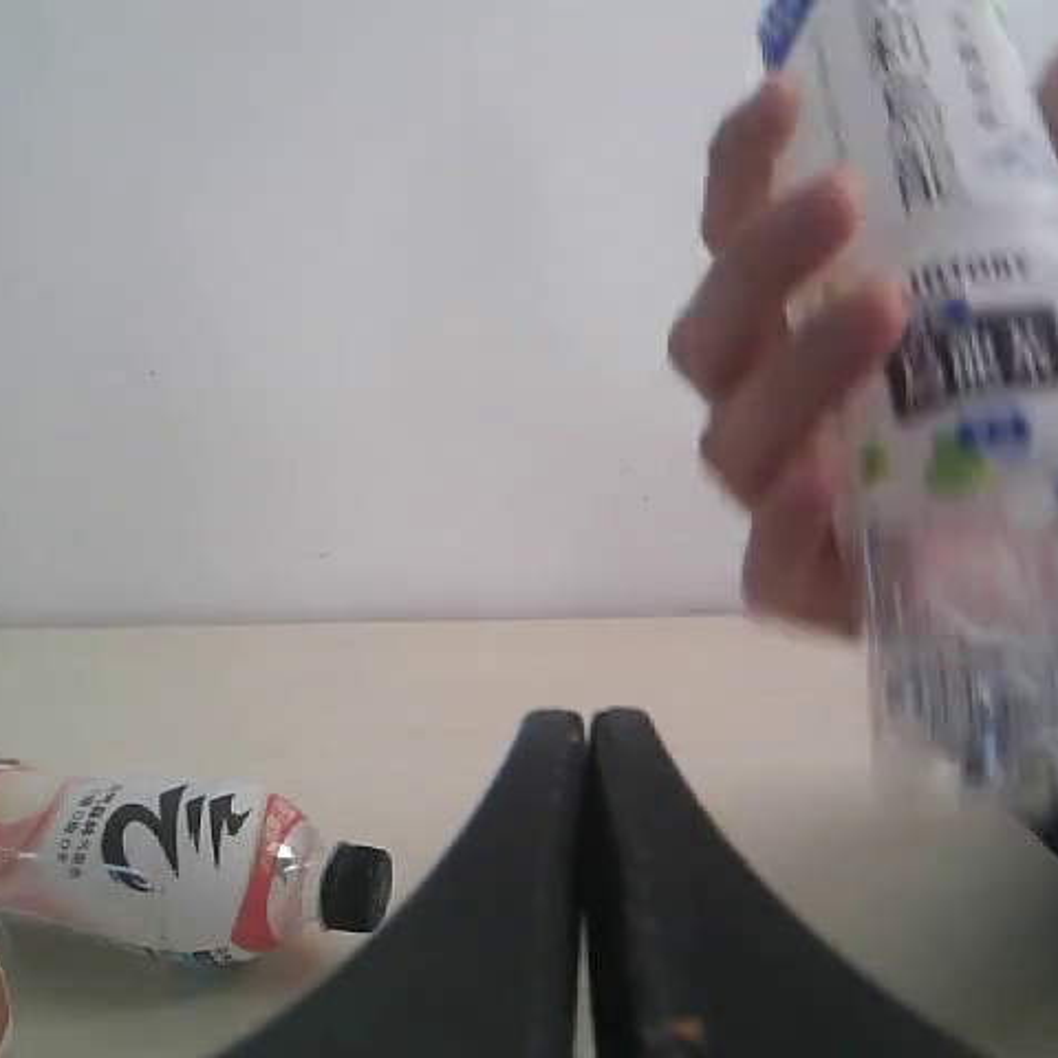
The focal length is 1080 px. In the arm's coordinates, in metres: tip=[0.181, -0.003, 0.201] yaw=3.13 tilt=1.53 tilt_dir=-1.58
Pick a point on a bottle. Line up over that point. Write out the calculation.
Bottle: pixel (179, 869)
Where the gripper would land: below the image
Offset right in the image ≈ -0.145 m
Offset up in the image ≈ 0.215 m
Image right, in the arm's axes = (cos(yaw), sin(yaw)) = (cos(3.13), sin(3.13)) = (-1.000, 0.012)
Image up, in the arm's axes = (-sin(yaw), cos(yaw)) = (-0.012, -1.000)
Move = offset right * image right + offset up * image up = -0.145 * (-1.000, 0.012) + 0.215 * (-0.012, -1.000) = (0.142, -0.217) m
Goal = tip + move = (0.181, -0.003) + (0.142, -0.217) = (0.323, -0.220) m
Length of the move = sqrt(0.142^2 + (-0.217)^2) = 0.259 m
Lined up already (within 0.02 m)? 0.259 >= 0.02, so no
